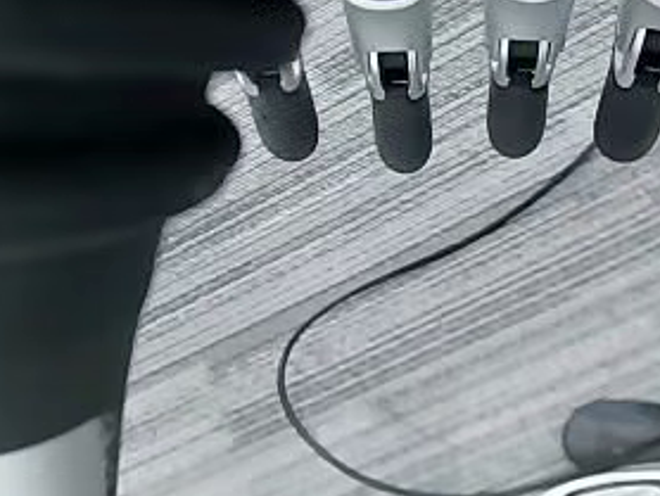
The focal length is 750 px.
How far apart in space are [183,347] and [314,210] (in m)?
0.18

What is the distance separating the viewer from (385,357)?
655 millimetres

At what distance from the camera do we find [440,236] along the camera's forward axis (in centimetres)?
64.8

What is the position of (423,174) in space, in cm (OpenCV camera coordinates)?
(8.2, -6.3, 65.9)

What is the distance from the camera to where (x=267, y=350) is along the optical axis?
2.275 feet

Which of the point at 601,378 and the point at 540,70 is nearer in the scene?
the point at 540,70

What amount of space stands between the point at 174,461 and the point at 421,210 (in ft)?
1.11

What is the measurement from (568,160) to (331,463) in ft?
1.10

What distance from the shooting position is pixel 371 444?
653mm

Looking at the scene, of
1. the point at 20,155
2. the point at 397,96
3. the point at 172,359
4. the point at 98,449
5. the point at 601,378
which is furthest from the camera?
the point at 172,359

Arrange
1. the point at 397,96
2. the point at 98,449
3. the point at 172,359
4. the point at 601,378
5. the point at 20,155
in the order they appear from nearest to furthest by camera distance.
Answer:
the point at 20,155
the point at 98,449
the point at 397,96
the point at 601,378
the point at 172,359

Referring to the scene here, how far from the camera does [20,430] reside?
0.07 m

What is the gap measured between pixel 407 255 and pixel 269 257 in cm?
13.1

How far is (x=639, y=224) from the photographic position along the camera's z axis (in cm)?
59.4

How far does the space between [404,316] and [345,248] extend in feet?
0.27

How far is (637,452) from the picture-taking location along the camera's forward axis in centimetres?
57.6

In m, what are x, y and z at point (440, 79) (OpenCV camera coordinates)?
(0.095, -0.144, 0.660)

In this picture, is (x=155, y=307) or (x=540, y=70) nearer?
(x=540, y=70)

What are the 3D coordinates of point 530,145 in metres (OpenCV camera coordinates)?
(0.054, -0.027, 0.205)

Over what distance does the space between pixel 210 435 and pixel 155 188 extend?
67.5 cm

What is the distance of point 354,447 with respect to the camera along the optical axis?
0.66 metres

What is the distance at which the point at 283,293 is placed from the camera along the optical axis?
692mm

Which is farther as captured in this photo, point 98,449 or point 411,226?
point 411,226
